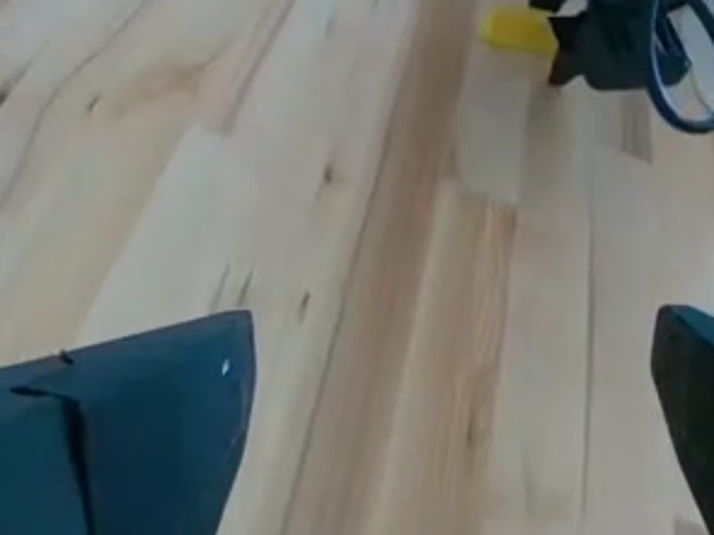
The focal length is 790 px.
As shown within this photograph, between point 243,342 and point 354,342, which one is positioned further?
point 354,342

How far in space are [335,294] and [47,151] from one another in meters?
0.144

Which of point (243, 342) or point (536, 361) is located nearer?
point (243, 342)

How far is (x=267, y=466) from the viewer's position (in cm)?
30.3

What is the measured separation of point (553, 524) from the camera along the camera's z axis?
32.5 cm

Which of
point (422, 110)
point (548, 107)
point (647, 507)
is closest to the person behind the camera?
point (647, 507)

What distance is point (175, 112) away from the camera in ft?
1.270

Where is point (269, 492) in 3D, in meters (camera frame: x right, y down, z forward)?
(-0.032, 0.083, 0.299)

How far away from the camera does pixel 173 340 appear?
9.2cm

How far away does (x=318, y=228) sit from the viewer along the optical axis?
1.227ft

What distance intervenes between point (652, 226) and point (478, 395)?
0.173 metres

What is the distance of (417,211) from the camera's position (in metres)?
0.399

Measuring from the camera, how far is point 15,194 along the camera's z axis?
336 millimetres

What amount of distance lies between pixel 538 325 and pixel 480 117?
138 millimetres

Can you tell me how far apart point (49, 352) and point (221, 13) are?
0.736 feet

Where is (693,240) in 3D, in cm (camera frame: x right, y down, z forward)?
(19.6, -1.6, 45.0)

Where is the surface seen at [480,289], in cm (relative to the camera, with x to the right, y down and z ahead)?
(6.0, 1.0, 38.2)

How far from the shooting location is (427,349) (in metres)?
0.354

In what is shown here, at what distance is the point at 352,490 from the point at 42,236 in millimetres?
163

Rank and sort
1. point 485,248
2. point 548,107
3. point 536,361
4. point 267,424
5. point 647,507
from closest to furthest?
point 267,424
point 647,507
point 536,361
point 485,248
point 548,107

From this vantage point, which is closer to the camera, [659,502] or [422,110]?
[659,502]

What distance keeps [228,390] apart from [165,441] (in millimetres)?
18

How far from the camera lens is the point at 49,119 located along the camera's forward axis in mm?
362
